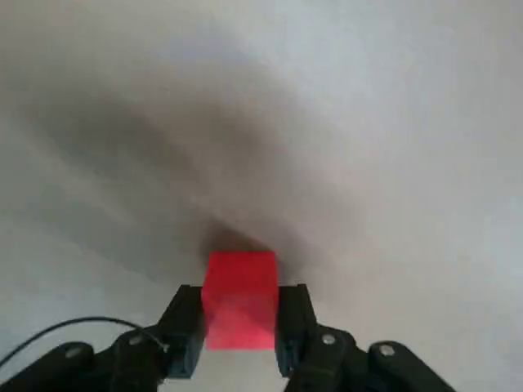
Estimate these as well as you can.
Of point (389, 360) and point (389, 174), point (389, 360) is higher.
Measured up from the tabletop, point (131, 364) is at 0.085 m.
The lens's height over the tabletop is 0.150 m.
